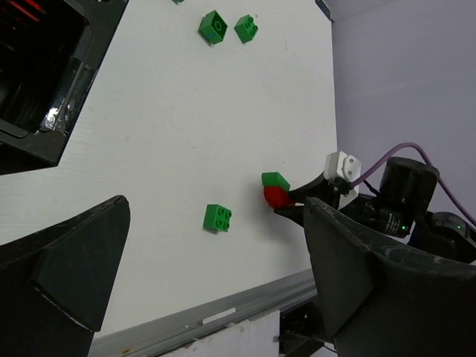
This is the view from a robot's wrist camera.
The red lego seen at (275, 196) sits 0.40 m from the gripper's fingertips.
